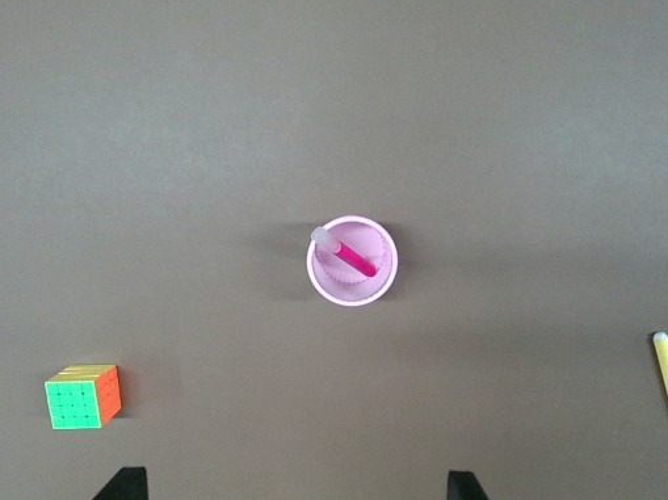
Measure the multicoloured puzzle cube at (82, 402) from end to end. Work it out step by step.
True size: about 7.7 cm
Edge pixels: (82, 365), (82, 428)
Size in pixels = 428 - 365 = 63 px
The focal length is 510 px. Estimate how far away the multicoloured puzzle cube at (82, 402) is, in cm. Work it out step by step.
Distance = focal length * true size / size in pixels = 510 * 7.7 / 63 = 62.3 cm
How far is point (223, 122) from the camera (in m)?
0.569
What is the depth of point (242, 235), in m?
0.596
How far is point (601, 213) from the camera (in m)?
0.581
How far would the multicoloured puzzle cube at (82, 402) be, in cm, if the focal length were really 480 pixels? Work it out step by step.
Distance = focal length * true size / size in pixels = 480 * 7.7 / 63 = 58.7 cm
